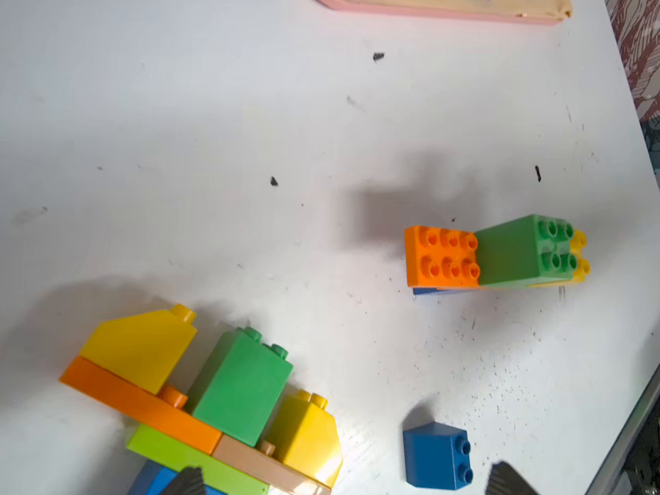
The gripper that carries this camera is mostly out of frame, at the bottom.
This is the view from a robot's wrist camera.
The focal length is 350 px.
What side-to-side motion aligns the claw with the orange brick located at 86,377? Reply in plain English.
With respect to the gripper tips, the lateral displacement of the orange brick located at 86,377 is 9.5 cm to the left.

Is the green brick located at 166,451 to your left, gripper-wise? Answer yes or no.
Yes

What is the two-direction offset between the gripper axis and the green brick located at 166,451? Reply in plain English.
The in-plane displacement from the gripper axis to the green brick located at 166,451 amounts to 7.1 cm to the left and 3.5 cm down.

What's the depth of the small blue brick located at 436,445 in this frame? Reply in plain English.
The small blue brick located at 436,445 sits 22.6 cm from the camera.

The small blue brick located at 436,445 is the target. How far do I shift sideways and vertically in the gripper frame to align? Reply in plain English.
To line the gripper up with the small blue brick located at 436,445 in its own frame, it should move 6.0 cm to the right and 10.2 cm down.

